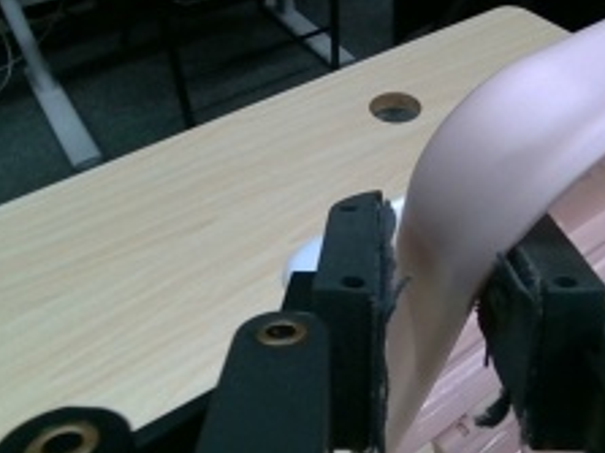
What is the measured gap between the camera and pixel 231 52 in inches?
73.07

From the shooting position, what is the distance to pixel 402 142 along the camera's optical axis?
516mm

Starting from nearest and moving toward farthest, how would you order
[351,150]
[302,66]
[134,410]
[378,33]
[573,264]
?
1. [573,264]
2. [134,410]
3. [351,150]
4. [302,66]
5. [378,33]

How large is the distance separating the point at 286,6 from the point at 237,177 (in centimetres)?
161.1

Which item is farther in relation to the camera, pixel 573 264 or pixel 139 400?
pixel 139 400

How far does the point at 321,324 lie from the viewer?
7.3 centimetres

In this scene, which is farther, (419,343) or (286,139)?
(286,139)

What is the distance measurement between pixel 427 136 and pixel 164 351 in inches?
11.26

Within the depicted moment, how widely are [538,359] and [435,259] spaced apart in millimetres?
25

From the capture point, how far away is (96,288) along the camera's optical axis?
43.2 centimetres

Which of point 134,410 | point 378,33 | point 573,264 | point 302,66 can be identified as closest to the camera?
point 573,264

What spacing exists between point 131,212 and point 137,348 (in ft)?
0.41

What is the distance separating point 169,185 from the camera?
49.9 centimetres

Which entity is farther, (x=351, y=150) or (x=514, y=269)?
(x=351, y=150)

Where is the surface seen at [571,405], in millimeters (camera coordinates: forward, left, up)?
(76, -36, -24)

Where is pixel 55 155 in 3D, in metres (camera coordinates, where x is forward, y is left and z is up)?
(1.559, 0.606, 0.177)

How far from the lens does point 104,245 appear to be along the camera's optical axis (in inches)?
18.09

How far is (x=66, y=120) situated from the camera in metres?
1.61

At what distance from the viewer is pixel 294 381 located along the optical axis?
0.06 meters

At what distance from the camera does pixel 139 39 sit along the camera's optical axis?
1.93 metres

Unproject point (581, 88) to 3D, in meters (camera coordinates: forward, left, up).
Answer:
(0.080, -0.041, 0.020)

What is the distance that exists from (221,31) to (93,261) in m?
1.64

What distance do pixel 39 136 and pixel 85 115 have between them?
12.9 cm
